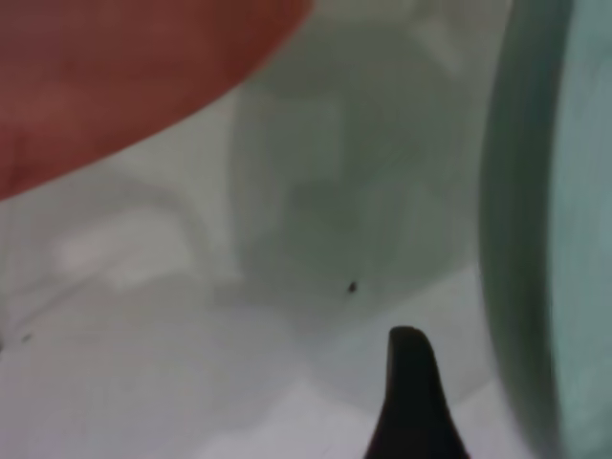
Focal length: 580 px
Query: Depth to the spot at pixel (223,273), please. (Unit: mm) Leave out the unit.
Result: 222
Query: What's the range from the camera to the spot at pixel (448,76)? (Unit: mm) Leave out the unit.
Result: 282
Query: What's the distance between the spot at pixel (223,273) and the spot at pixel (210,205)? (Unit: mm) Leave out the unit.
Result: 26
